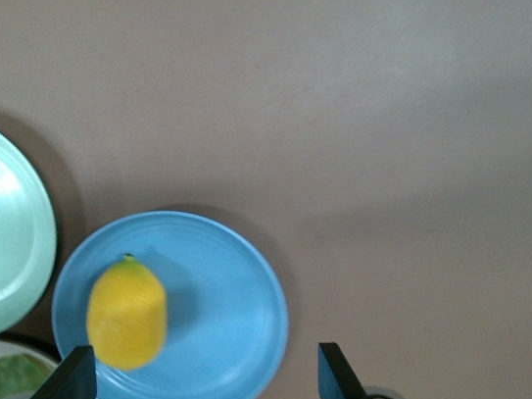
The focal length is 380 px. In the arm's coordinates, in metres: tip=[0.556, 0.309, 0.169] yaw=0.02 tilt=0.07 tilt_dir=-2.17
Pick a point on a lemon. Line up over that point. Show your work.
Lemon: at (126, 312)
Spot straight below the gripper: (225, 251)
Error right in the image ≈ -0.073 m
Error up in the image ≈ -0.036 m
Image right, in the arm's axes = (cos(yaw), sin(yaw)) = (cos(0.02), sin(0.02)) = (1.000, 0.020)
Image up, in the arm's axes = (-sin(yaw), cos(yaw)) = (-0.020, 1.000)
Move = error right × image right + error up × image up = -0.073 × (1.000, 0.020) + (-0.036) × (-0.020, 1.000) = (-0.072, -0.037) m
Target = tip + move = (0.556, 0.309) + (-0.072, -0.037) = (0.484, 0.272) m
Length of the move = √((-0.072)² + (-0.037)²) = 0.081 m
Lined up before the move (within 0.02 m)? 0.081 ≥ 0.02, so no
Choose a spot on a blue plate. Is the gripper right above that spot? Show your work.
Blue plate: at (220, 357)
Spot straight below the gripper: (225, 251)
Error right in the image ≈ -0.006 m
Error up in the image ≈ -0.102 m
Image right, in the arm's axes = (cos(yaw), sin(yaw)) = (cos(0.02), sin(0.02)) = (1.000, 0.020)
Image up, in the arm's axes = (-sin(yaw), cos(yaw)) = (-0.020, 1.000)
Move = error right × image right + error up × image up = -0.006 × (1.000, 0.020) + (-0.102) × (-0.020, 1.000) = (-0.004, -0.102) m
Target = tip + move = (0.556, 0.309) + (-0.004, -0.102) = (0.552, 0.207) m
Length of the move = √((-0.004)² + (-0.102)²) = 0.102 m
Lined up (within 0.02 m)? 0.102 ≥ 0.02, so no
